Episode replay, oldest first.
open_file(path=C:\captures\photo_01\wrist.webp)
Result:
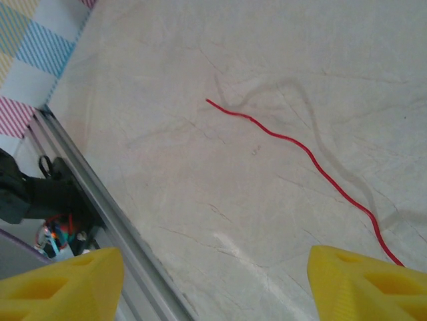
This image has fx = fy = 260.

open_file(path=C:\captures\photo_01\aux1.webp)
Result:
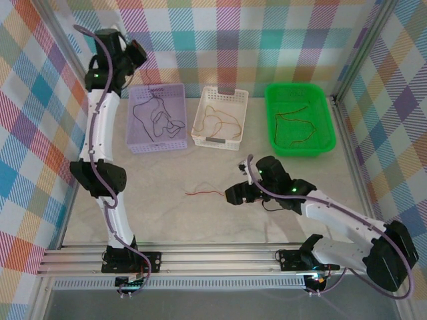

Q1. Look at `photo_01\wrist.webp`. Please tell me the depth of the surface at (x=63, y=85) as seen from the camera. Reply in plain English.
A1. 55.3 cm from the camera.

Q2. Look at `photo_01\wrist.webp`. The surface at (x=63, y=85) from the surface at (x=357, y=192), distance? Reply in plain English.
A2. Looks like 58.3 cm.

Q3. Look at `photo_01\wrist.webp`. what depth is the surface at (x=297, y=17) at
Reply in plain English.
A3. Approximately 25.8 cm.

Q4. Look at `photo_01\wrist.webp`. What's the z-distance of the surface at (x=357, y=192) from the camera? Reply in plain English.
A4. Its depth is about 19.6 cm.

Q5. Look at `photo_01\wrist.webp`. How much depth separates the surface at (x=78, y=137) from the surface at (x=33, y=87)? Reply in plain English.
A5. Close to 12.8 cm.

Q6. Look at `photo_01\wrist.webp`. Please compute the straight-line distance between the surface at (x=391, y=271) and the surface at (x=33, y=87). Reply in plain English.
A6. 72.0 cm

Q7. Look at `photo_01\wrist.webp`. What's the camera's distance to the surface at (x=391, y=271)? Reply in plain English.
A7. Somewhere near 7.1 cm.

